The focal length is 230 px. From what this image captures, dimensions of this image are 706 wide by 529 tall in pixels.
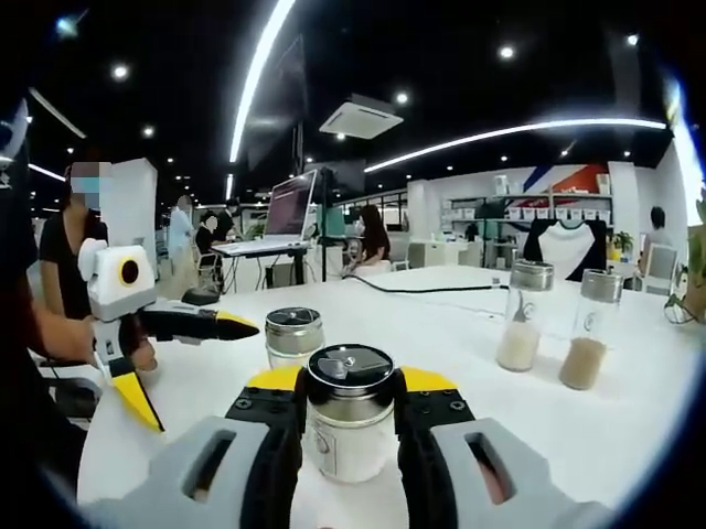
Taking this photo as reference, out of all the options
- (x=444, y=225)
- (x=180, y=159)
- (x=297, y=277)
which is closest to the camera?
(x=297, y=277)

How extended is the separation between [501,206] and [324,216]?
2.778m

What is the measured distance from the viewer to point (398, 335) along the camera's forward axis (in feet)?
1.092

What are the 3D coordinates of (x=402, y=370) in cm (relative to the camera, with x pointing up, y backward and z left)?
(-5.0, -10.0, -2.4)

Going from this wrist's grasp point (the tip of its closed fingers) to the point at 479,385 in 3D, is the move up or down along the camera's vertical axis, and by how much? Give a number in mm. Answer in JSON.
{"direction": "down", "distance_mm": 70}

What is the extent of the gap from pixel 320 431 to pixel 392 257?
260.0 centimetres

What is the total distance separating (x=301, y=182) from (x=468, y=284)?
64.1 centimetres

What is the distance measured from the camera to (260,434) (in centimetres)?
5.0

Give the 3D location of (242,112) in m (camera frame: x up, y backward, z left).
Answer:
(1.957, -2.305, 1.405)

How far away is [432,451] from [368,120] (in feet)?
11.402

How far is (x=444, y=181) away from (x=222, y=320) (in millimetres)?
5951

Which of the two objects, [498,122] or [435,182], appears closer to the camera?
[498,122]

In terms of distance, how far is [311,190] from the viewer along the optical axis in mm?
707

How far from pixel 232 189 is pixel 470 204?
6.079m

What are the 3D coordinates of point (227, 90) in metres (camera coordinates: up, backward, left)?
(2.283, -2.105, 1.619)

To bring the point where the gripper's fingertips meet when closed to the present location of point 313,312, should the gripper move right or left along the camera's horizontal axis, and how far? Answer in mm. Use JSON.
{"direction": "left", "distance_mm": 41}

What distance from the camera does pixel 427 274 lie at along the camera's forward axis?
81.9 centimetres

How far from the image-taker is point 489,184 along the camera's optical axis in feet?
14.813

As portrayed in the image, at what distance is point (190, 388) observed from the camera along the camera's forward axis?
173 millimetres

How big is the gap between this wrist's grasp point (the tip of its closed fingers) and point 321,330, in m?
0.055

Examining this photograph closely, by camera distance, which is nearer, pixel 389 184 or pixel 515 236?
pixel 515 236

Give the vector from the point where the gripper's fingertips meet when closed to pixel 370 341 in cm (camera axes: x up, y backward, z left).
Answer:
(-5.4, -19.1, -1.6)

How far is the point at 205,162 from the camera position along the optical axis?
14.075 ft

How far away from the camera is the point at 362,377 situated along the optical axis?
0.095 m

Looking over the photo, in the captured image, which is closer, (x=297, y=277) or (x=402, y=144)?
(x=297, y=277)

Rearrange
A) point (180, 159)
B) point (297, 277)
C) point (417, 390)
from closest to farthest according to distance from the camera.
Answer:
point (417, 390) < point (297, 277) < point (180, 159)

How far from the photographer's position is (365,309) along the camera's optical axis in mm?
463
